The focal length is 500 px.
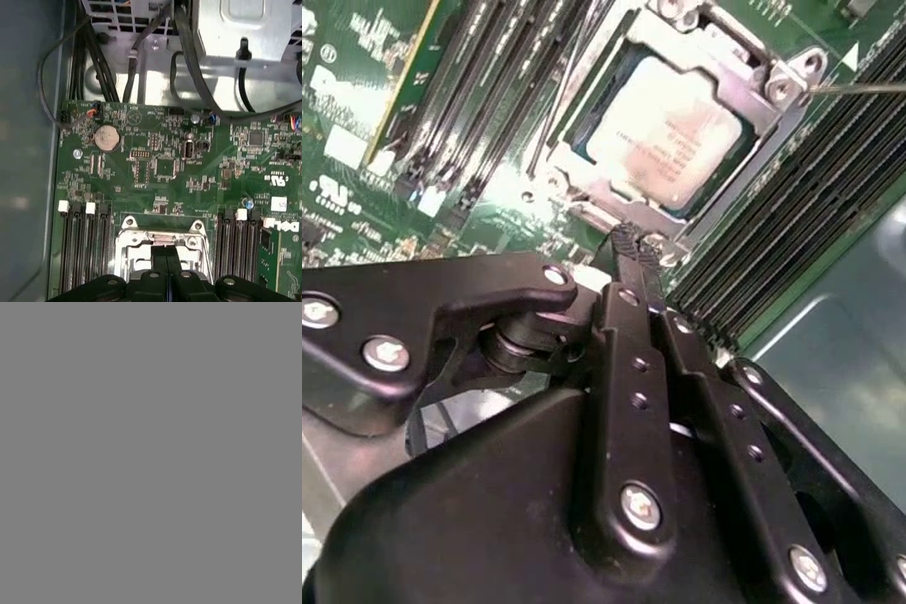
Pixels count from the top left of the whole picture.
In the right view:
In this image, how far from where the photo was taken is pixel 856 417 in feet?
0.544

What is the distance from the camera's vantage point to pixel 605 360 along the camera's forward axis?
9.1 centimetres

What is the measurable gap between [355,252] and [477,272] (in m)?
0.131

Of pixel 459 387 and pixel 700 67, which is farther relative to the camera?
pixel 700 67

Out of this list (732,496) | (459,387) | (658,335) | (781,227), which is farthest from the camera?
(781,227)

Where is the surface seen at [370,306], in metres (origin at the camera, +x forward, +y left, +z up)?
(0.075, 0.036, -0.001)

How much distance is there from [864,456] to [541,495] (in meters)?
0.129

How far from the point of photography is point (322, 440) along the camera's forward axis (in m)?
0.065

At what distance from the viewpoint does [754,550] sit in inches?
2.67

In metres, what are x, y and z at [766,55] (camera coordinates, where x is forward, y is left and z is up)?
(0.164, -0.053, 0.081)

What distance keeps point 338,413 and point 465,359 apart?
4.0cm

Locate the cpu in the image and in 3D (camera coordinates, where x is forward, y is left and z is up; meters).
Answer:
(668, 123), at (0.170, -0.022, 0.061)

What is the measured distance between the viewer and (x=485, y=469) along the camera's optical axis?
0.064m

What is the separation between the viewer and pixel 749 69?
164 millimetres

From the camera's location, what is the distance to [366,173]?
0.610 feet

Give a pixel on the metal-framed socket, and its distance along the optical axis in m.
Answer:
(775, 85), 0.167 m

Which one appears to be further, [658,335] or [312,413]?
[658,335]

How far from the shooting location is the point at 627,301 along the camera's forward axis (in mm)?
123
